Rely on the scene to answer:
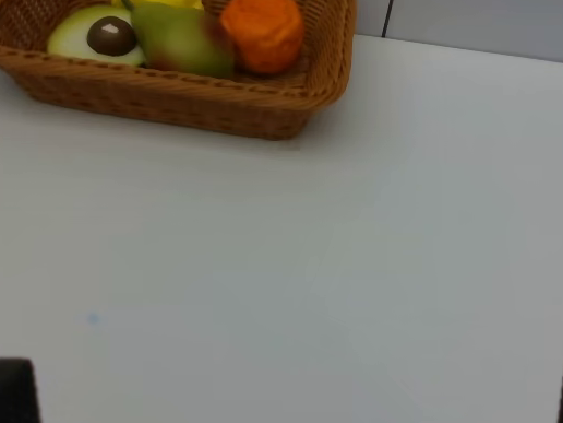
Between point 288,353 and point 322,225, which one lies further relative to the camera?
point 322,225

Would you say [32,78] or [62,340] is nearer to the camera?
[62,340]

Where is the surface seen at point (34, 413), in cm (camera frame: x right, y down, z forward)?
(-4.4, 3.6, 11.7)

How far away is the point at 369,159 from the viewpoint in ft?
1.802

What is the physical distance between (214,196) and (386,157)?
151 millimetres

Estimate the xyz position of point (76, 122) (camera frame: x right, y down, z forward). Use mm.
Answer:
(-170, -73, 549)

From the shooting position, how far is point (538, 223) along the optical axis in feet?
1.685

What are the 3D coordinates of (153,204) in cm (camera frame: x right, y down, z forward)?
(-9.6, -0.5, 49.4)

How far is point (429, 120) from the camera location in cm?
59.1

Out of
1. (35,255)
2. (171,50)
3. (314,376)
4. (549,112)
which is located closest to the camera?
(314,376)

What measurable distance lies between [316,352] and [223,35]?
0.874 ft

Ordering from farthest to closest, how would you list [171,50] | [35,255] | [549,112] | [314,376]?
1. [549,112]
2. [171,50]
3. [35,255]
4. [314,376]

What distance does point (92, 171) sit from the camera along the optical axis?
20.18 inches

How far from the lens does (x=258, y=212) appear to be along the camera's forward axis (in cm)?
49.8

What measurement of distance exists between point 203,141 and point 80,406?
0.242 meters

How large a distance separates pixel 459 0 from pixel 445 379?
1.259 ft

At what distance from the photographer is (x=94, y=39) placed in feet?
1.751

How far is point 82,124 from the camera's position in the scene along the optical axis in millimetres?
549

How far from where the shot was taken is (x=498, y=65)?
65.9 cm

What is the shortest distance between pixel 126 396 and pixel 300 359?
0.355 feet

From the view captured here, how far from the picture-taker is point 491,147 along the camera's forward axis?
57.2cm

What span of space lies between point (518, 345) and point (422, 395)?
79 millimetres

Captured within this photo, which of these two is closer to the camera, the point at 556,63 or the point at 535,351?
the point at 535,351
